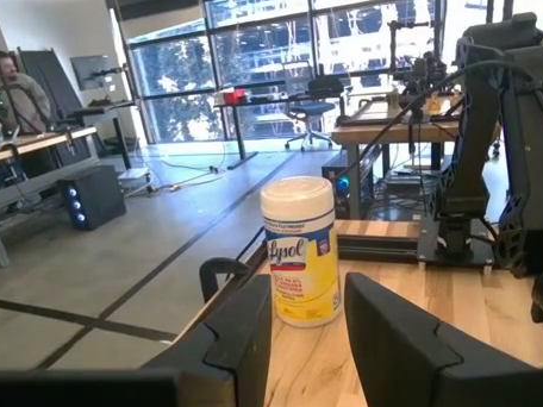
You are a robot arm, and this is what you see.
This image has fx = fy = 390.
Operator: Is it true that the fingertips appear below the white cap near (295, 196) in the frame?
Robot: yes
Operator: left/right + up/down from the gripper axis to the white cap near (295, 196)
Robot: right by 15 mm; down by 97 mm
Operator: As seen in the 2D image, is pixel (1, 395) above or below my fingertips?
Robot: below
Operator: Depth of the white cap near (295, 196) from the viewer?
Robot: 520 mm
